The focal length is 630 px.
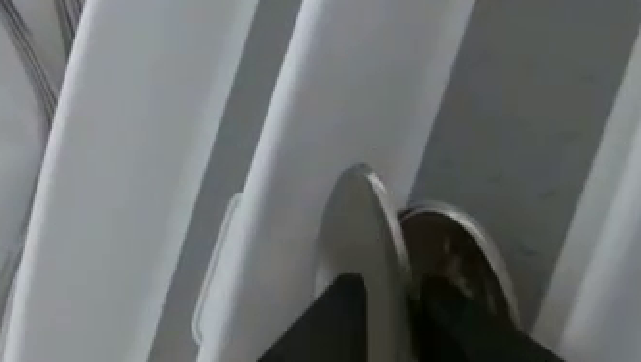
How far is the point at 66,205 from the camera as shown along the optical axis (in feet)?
0.512

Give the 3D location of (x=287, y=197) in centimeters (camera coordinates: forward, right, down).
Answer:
(12.0, -0.6, 0.3)

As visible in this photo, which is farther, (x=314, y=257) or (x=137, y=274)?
(x=137, y=274)

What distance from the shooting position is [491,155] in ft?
0.414

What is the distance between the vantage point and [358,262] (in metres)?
0.115

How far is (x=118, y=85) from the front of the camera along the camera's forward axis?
0.515ft

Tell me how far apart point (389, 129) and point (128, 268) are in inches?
3.24

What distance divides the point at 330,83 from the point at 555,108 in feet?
0.144

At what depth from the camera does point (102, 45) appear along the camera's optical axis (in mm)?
151

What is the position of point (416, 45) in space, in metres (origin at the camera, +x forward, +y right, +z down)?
(0.130, 0.020, -0.028)

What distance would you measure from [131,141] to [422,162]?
0.077m

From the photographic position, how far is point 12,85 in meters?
0.189

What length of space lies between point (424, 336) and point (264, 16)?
10.0 centimetres

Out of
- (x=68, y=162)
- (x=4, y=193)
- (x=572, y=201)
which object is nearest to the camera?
(x=572, y=201)

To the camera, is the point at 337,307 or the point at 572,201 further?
the point at 572,201

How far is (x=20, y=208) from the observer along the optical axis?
196 millimetres

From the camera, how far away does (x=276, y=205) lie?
0.391 feet
